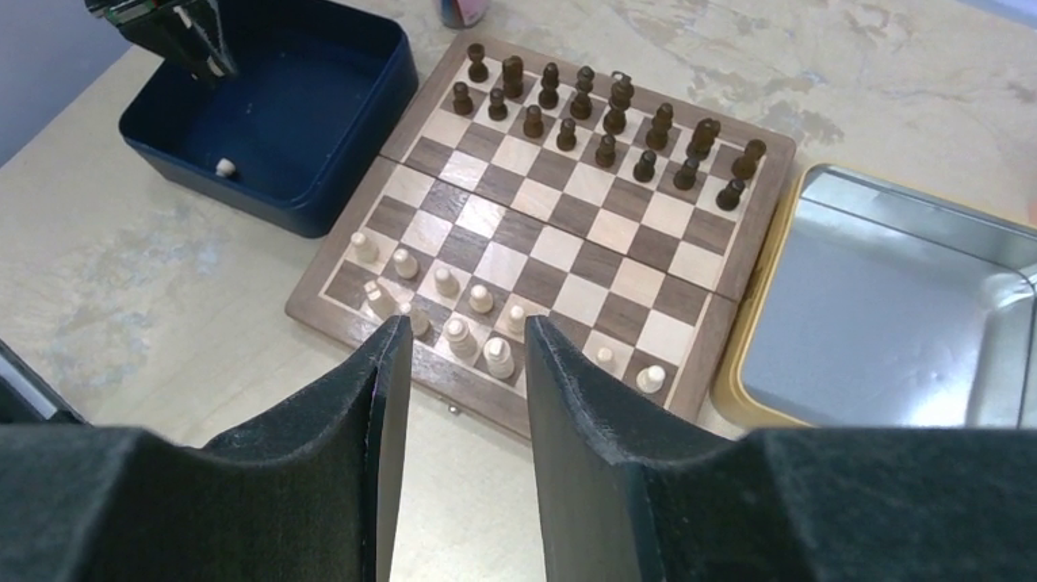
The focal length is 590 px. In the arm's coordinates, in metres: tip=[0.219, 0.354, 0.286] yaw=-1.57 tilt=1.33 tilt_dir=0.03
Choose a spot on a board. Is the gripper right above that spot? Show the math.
Board: pixel (616, 253)
Spot straight below the gripper: (513, 457)
Error right in the picture ≈ 0.078 m
Error up in the picture ≈ 0.135 m
Picture right, in the arm's axes = (cos(yaw), sin(yaw)) = (cos(-1.57), sin(-1.57)) = (0.001, -1.000)
Picture up, in the arm's axes = (-sin(yaw), cos(yaw)) = (1.000, 0.001)
Move = error right * picture right + error up * picture up = 0.078 * (0.001, -1.000) + 0.135 * (1.000, 0.001) = (0.135, -0.078) m
Target = tip + move = (0.219, 0.354) + (0.135, -0.078) = (0.354, 0.276) m
Distance to move = sqrt(0.135^2 + (-0.078)^2) = 0.156 m
Lined up (within 0.02 m)? 0.156 >= 0.02, so no
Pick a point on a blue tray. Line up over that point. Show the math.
Blue tray: pixel (297, 121)
Spot straight below the gripper: (513, 457)
Error right in the picture ≈ -0.182 m
Error up in the picture ≈ 0.283 m
Picture right, in the arm's axes = (cos(yaw), sin(yaw)) = (cos(-1.57), sin(-1.57)) = (0.001, -1.000)
Picture up, in the arm's axes = (-sin(yaw), cos(yaw)) = (1.000, 0.001)
Move = error right * picture right + error up * picture up = -0.182 * (0.001, -1.000) + 0.283 * (1.000, 0.001) = (0.283, 0.182) m
Target = tip + move = (0.219, 0.354) + (0.283, 0.182) = (0.502, 0.536) m
Distance to move = sqrt(0.283^2 + 0.182^2) = 0.336 m
Already lined up (within 0.02 m)? 0.336 >= 0.02, so no
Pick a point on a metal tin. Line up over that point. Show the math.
Metal tin: pixel (883, 334)
Spot straight below the gripper: (513, 457)
Error right in the picture ≈ 0.259 m
Error up in the picture ≈ 0.077 m
Picture right, in the arm's axes = (cos(yaw), sin(yaw)) = (cos(-1.57), sin(-1.57)) = (0.001, -1.000)
Picture up, in the arm's axes = (-sin(yaw), cos(yaw)) = (1.000, 0.001)
Move = error right * picture right + error up * picture up = 0.259 * (0.001, -1.000) + 0.077 * (1.000, 0.001) = (0.077, -0.259) m
Target = tip + move = (0.219, 0.354) + (0.077, -0.259) = (0.296, 0.095) m
Distance to move = sqrt(0.077^2 + (-0.259)^2) = 0.270 m
Already lined up (within 0.02 m)? 0.270 >= 0.02, so no
